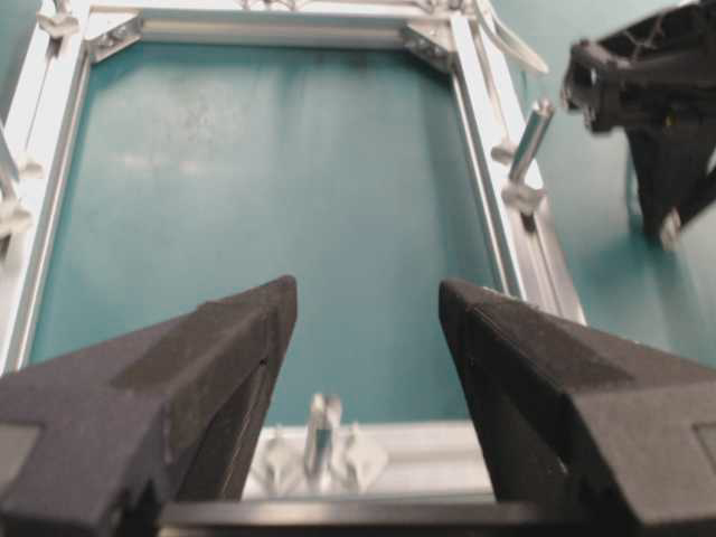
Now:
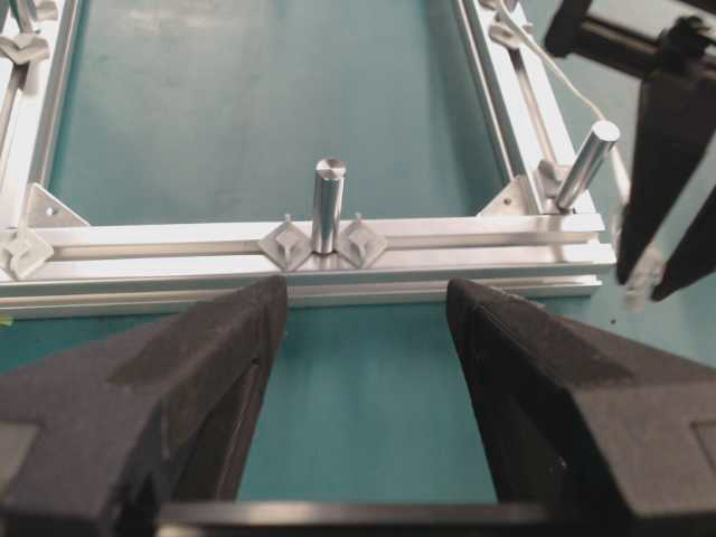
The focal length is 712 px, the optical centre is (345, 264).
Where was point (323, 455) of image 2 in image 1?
out of view
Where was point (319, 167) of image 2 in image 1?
[312, 405]
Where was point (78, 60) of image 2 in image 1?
[66, 216]
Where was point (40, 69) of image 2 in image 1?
[23, 242]
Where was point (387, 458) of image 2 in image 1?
out of view
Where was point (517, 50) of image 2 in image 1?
[530, 216]
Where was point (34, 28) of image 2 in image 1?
[17, 194]
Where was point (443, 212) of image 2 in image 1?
[449, 400]
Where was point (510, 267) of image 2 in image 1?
hidden
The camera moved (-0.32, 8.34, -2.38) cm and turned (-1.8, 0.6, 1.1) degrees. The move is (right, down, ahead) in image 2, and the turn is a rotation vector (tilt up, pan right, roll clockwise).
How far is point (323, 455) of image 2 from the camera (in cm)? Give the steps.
Match in image 1: out of view, so can't triangulate
Depth ≈ 29.9 cm
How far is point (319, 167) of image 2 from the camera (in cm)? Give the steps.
Match in image 1: (312, 405)
Lens distortion: small
Without the rotation = (312, 405) rotated by (1.8, -0.6, -1.1) degrees = (307, 383)
Shift in y = 383 - 167 = 216 px
Pixels from centre = 383 - 264 = 119 px
Depth = (focal length · move down - pixels from centre · move ahead) / shift = (712 · 8.34 - 119 · (-2.38)) / 216 = (5938.08 - (-283.22)) / 216 = 6221.3 / 216 = 28.8 cm
